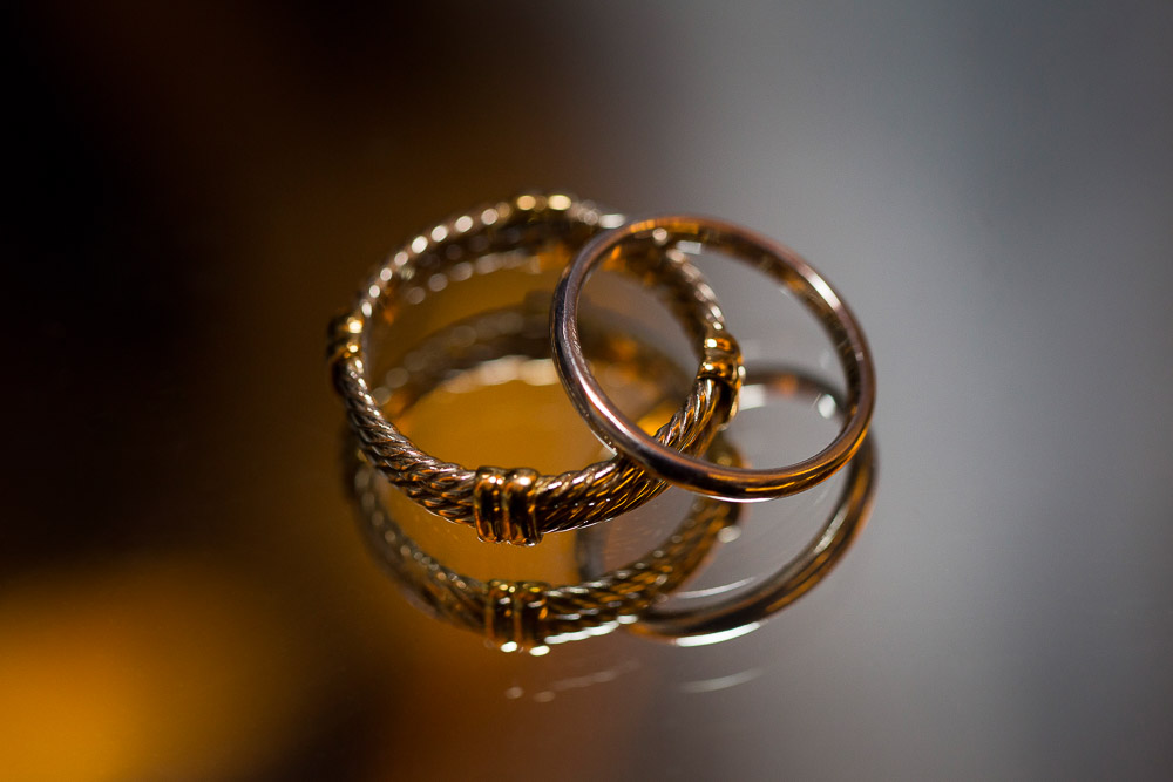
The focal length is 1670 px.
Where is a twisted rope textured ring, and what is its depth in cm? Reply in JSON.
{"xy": [527, 489], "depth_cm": 8.5}
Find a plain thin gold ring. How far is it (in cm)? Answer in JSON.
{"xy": [672, 456], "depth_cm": 8.4}
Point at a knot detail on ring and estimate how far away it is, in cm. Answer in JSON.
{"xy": [723, 365], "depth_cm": 9.1}
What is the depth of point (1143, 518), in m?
0.094
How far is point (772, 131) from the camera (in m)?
0.116
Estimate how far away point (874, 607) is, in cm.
9.0
